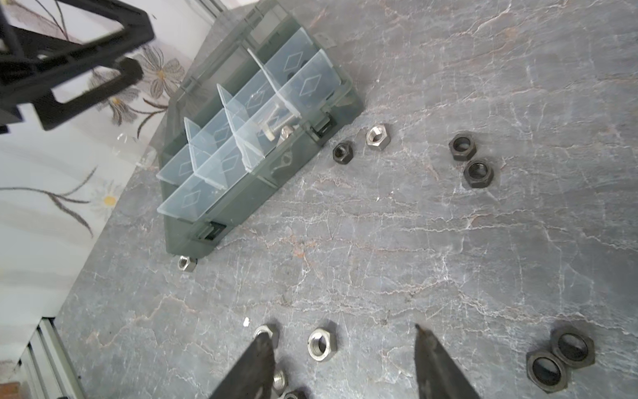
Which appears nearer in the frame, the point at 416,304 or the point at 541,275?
the point at 541,275

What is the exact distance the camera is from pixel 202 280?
1.272 ft

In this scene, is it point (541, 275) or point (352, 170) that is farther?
point (352, 170)

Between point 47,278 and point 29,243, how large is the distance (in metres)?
0.07

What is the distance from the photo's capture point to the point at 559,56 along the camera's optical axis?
0.23 meters

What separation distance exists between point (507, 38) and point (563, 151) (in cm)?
12.8

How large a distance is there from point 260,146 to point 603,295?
1.182ft

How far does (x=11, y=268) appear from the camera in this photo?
56.0cm

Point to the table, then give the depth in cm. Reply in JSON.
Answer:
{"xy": [492, 230], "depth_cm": 21.5}

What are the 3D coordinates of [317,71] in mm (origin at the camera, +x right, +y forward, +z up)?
(0, 336, 146)

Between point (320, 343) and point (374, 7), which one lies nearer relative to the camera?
point (320, 343)

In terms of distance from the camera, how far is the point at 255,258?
0.35 m

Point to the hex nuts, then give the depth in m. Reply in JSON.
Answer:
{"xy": [322, 344], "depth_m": 0.264}

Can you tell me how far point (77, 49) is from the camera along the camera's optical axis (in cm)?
15.5

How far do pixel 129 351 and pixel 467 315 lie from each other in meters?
0.45

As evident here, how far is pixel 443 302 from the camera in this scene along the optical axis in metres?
0.22

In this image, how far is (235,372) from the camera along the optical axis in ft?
0.25

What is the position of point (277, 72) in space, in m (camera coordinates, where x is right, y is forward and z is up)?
(-0.056, 0.386, 0.165)

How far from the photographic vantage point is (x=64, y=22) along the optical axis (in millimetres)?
538
